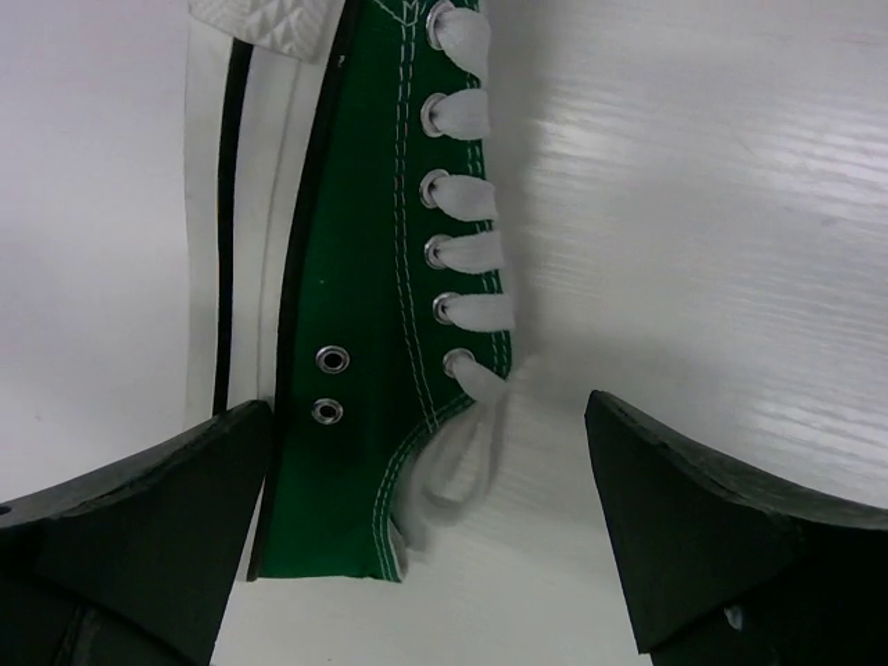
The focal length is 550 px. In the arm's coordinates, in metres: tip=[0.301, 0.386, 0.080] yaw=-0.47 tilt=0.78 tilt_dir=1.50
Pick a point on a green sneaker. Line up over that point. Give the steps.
Green sneaker: pixel (353, 308)
Where the gripper would land: (445, 395)
Error right in the picture ≈ -0.018 m
Error up in the picture ≈ 0.027 m
Picture right, in the arm's axes = (cos(yaw), sin(yaw)) = (cos(-0.47), sin(-0.47)) = (0.892, -0.453)
Picture up, in the arm's axes = (-sin(yaw), cos(yaw)) = (0.453, 0.892)
Move = error right × picture right + error up × picture up = -0.018 × (0.892, -0.453) + 0.027 × (0.453, 0.892) = (-0.004, 0.032) m
Target = tip + move = (0.301, 0.386) + (-0.004, 0.032) = (0.297, 0.418) m
Length of the move = √((-0.004)² + 0.032²) = 0.032 m
Already lined up (within 0.02 m)? 0.032 ≥ 0.02, so no
